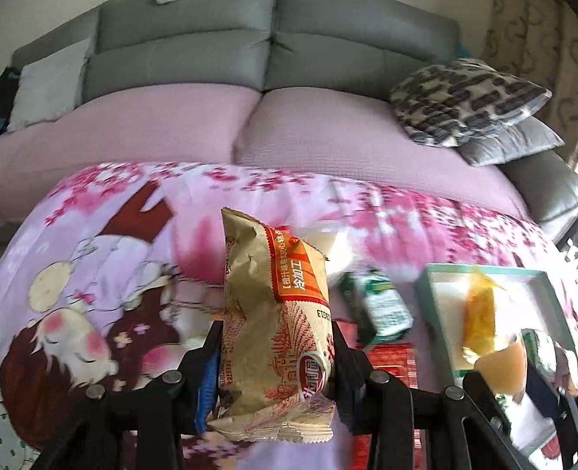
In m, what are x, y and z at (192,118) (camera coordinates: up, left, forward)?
(0.265, 0.209, 0.515)

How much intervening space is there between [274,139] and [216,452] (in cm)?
45.9

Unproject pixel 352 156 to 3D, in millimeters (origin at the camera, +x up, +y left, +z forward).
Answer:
(136, -110, 430)

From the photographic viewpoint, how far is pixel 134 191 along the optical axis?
0.977ft

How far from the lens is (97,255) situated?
0.711 feet

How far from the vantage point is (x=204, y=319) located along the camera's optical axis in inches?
7.94

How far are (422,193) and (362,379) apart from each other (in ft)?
1.325

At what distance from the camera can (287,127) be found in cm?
48.7

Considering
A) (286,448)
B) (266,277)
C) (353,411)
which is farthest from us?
(286,448)

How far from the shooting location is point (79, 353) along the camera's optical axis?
15.2cm

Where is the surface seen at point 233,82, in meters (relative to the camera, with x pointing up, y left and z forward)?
(0.530, 0.178, 0.776)

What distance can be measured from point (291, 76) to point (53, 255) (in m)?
0.845

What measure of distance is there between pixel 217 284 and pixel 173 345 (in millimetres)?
69

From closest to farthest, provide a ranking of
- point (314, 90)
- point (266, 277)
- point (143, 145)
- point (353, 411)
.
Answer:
point (353, 411), point (266, 277), point (143, 145), point (314, 90)

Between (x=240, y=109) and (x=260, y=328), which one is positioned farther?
(x=240, y=109)

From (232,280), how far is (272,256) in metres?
0.017

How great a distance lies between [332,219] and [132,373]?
0.262 meters

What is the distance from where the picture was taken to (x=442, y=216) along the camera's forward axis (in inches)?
13.92

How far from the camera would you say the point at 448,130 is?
0.473 meters

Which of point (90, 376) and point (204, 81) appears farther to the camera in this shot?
point (204, 81)

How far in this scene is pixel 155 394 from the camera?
0.058m

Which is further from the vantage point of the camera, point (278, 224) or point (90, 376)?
point (278, 224)

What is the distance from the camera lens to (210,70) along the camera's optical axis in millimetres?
738
